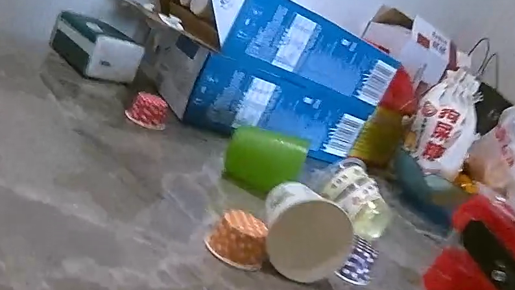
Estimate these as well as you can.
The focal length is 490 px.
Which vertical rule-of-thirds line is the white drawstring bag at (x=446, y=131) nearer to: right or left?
right
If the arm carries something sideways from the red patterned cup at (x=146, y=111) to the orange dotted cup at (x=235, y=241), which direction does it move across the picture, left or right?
right
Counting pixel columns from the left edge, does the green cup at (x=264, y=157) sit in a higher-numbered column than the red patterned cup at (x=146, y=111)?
yes
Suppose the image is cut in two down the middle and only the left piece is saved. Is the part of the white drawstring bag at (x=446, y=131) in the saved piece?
no
